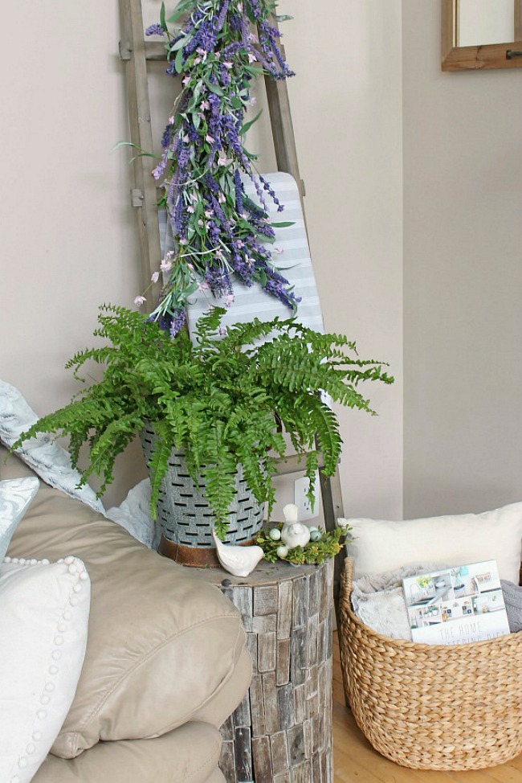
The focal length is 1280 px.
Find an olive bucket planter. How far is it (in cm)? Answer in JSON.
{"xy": [197, 511], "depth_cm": 268.2}
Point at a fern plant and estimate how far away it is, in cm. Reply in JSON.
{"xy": [213, 401], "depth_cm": 252.1}
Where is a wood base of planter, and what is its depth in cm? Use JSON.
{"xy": [193, 554], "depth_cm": 272.1}
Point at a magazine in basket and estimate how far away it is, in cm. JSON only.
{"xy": [456, 604], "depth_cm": 295.3}
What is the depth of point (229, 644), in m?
2.312
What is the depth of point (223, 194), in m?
2.914
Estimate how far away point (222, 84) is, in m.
2.878
